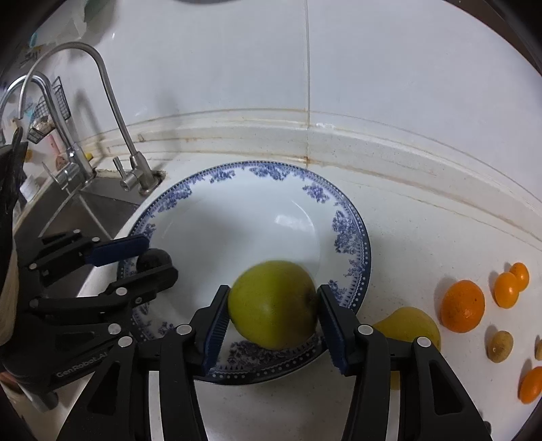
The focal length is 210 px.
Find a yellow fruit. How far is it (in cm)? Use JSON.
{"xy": [271, 300], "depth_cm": 8.7}
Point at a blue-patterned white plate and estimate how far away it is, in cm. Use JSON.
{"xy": [230, 218], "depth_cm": 18.9}
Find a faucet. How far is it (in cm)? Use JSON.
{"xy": [142, 173], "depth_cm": 24.5}
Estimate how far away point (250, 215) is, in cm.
18.9
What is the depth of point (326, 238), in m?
0.164
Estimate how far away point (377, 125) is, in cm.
19.3
